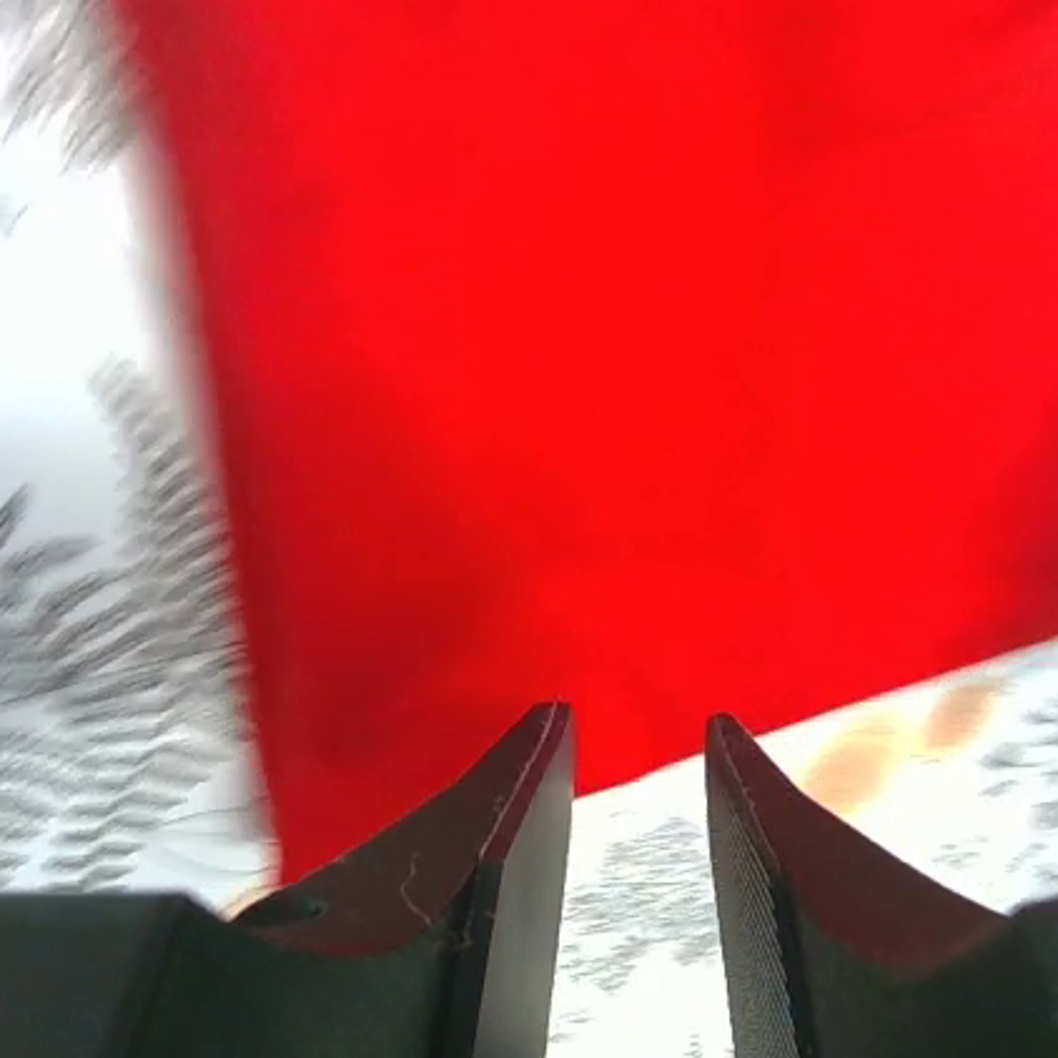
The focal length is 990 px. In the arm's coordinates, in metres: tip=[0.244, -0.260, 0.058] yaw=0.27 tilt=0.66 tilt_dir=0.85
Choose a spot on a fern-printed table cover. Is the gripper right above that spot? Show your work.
Fern-printed table cover: at (48, 715)
Spot straight below the gripper: (525, 627)
Error right in the image ≈ -0.075 m
Error up in the image ≈ 0.004 m
Image right, in the arm's axes = (cos(yaw), sin(yaw)) = (cos(0.27), sin(0.27)) = (0.964, 0.267)
Image up, in the arm's axes = (-sin(yaw), cos(yaw)) = (-0.267, 0.964)
Move = error right * image right + error up * image up = -0.075 * (0.964, 0.267) + 0.004 * (-0.267, 0.964) = (-0.073, -0.016) m
Goal = tip + move = (0.244, -0.260) + (-0.073, -0.016) = (0.171, -0.276) m
Distance to move = sqrt((-0.073)^2 + (-0.016)^2) = 0.075 m
Lined up (within 0.02 m)? 0.075 >= 0.02, so no
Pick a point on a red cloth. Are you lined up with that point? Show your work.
Red cloth: at (690, 357)
Spot straight below the gripper: (525, 627)
Error right in the image ≈ 0.036 m
Error up in the image ≈ 0.043 m
Image right, in the arm's axes = (cos(yaw), sin(yaw)) = (cos(0.27), sin(0.27)) = (0.964, 0.267)
Image up, in the arm's axes = (-sin(yaw), cos(yaw)) = (-0.267, 0.964)
Move = error right * image right + error up * image up = 0.036 * (0.964, 0.267) + 0.043 * (-0.267, 0.964) = (0.023, 0.051) m
Goal = tip + move = (0.244, -0.260) + (0.023, 0.051) = (0.267, -0.209) m
Distance to move = sqrt(0.023^2 + 0.051^2) = 0.056 m
Lined up (within 0.02 m)? 0.056 >= 0.02, so no
